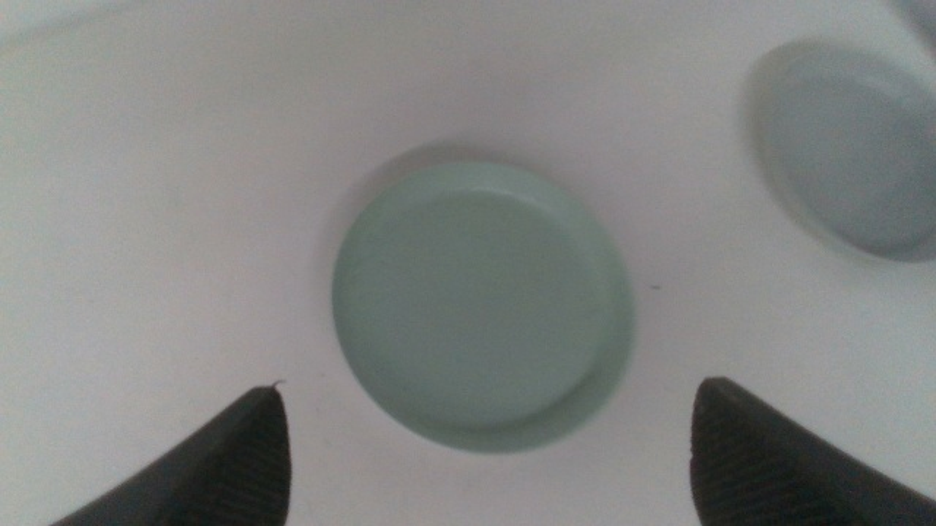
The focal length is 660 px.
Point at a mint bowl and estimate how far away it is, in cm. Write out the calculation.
Location: (483, 304)
Endpoints: (332, 306), (632, 306)
Size in pixels = 632 − 332 = 300 px
Actual size ≈ 18.3 cm
Depth = focal length × actual size / size in pixels = 660 × 18.3 / 300 = 40.3 cm
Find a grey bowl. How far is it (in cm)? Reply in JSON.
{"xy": [857, 139], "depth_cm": 52.7}
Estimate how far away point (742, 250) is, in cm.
46.9
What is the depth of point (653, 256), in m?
0.455
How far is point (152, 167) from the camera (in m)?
0.417
